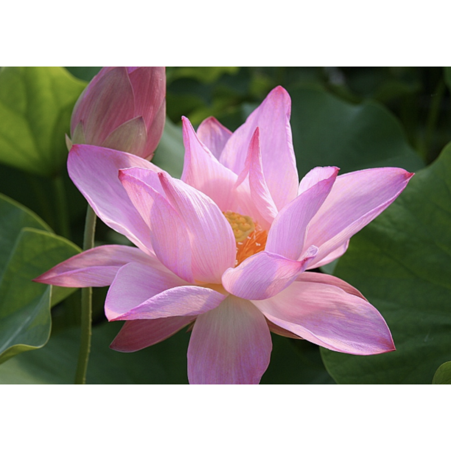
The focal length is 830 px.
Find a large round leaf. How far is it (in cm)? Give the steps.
Position in the image: (346, 133)
Opposite edges: (292, 118), (421, 160)
Apparent size = √((421 − 292)² + (160 − 118)²) = 136 px
Real size ≈ 12.9 cm
Distance from the camera = focal length × real size ÷ apparent size = 830 × 12.9 ÷ 136 = 78.7 cm
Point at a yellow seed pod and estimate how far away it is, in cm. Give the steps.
Position in the image: (240, 225)
Opposite edges: (228, 211), (248, 235)
Apparent size = √((248 − 228)² + (235 − 211)²) = 31 px
Real size ≈ 1.9 cm
Distance from the camera = focal length × real size ÷ apparent size = 830 × 1.9 ÷ 31 = 50.9 cm
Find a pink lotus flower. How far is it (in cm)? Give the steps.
Position in the image: (231, 247)
Opposite edges: (45, 273), (339, 256)
Apparent size = √((339 − 45)² + (273 − 256)²) = 294 px
Real size ≈ 16.4 cm
Distance from the camera = focal length × real size ÷ apparent size = 830 × 16.4 ÷ 294 = 46.3 cm
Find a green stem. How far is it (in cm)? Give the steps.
Position in the image: (87, 305)
Opposite edges: (82, 383), (90, 207)
Apparent size = √((90 − 82)² + (383 − 207)²) = 176 px
Real size ≈ 11.1 cm
Distance from the camera = focal length × real size ÷ apparent size = 830 × 11.1 ÷ 176 = 52.3 cm
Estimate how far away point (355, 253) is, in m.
0.576
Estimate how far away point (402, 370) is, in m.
0.536
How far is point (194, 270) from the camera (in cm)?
45.9
